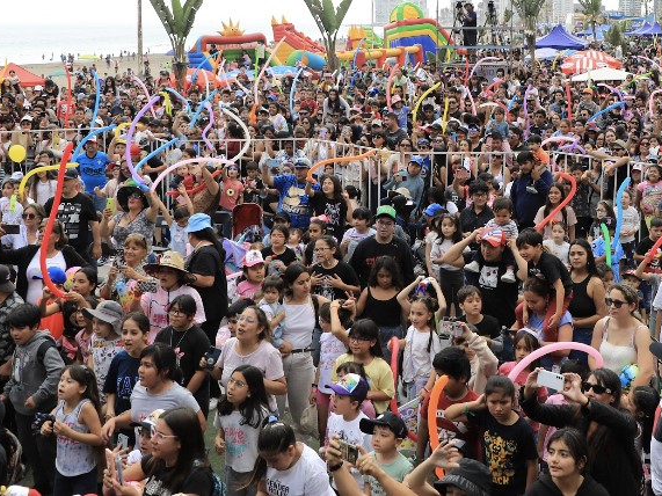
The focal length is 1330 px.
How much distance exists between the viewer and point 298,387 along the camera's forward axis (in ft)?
26.3

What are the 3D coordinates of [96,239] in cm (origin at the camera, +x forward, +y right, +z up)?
(1131, -195, 7)

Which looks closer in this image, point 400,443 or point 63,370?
point 400,443

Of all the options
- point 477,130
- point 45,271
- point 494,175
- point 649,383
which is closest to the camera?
point 649,383

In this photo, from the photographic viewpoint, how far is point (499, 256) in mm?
8601

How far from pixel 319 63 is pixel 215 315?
39.9m

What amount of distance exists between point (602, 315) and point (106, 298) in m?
3.26

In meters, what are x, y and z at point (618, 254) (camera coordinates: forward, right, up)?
(10.58, 2.32, -0.05)

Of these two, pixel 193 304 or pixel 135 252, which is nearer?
pixel 193 304

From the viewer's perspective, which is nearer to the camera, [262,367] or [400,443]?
[400,443]

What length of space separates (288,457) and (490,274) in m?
3.52

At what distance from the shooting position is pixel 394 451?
5.64 meters

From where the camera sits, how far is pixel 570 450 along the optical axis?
496cm

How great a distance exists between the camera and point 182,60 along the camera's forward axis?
40.3m

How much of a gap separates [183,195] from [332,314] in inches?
187

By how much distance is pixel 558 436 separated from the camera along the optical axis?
501 centimetres

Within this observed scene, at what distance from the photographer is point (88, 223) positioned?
11.3 m

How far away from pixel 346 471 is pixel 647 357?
2.22 metres

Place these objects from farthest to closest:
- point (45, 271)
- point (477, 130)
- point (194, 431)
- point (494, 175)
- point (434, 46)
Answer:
point (434, 46) > point (477, 130) > point (494, 175) > point (45, 271) > point (194, 431)

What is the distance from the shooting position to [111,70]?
7344cm

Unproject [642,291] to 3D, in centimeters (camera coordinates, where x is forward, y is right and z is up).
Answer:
(974, 232, -32)

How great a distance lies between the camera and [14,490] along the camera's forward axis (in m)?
4.93

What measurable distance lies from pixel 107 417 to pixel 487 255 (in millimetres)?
2950
